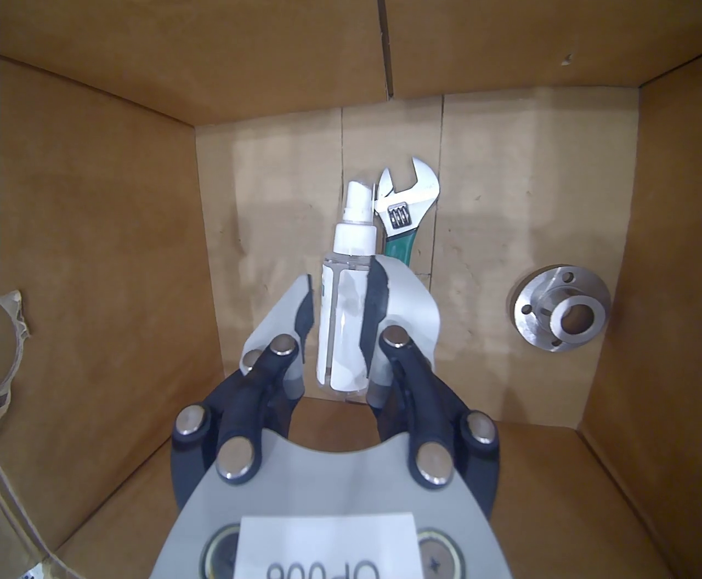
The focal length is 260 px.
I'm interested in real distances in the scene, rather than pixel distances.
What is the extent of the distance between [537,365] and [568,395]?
0.033 metres

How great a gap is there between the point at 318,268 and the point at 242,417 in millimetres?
137

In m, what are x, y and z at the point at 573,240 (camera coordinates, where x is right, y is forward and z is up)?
(0.145, 0.152, 0.025)

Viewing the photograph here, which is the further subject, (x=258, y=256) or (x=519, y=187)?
(x=258, y=256)

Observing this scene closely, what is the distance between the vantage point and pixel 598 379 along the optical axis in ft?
0.519

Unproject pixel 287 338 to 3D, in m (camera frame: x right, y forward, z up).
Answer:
(-0.019, 0.092, -0.020)

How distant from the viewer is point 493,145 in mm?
150

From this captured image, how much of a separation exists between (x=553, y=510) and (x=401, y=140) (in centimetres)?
23.0

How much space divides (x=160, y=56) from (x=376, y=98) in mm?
110

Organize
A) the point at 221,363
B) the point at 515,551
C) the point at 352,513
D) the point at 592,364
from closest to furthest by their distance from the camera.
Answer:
the point at 352,513 → the point at 515,551 → the point at 592,364 → the point at 221,363

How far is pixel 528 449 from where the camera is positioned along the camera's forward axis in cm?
16.6

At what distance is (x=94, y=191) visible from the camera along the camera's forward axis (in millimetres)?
132

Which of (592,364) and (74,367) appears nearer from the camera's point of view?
(74,367)

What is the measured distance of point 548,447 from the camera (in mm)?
166

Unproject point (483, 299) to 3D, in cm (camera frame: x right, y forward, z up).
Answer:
(9.7, 17.4, -1.3)

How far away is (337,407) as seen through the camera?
21.2 cm

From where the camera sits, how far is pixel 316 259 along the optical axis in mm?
194

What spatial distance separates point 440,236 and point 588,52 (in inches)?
4.36

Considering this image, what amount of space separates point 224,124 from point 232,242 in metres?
0.088

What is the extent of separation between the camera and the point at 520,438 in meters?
0.174

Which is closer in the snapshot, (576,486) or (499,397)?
(576,486)

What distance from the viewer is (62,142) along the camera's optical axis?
11.5 centimetres

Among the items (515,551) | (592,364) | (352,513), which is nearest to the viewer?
(352,513)
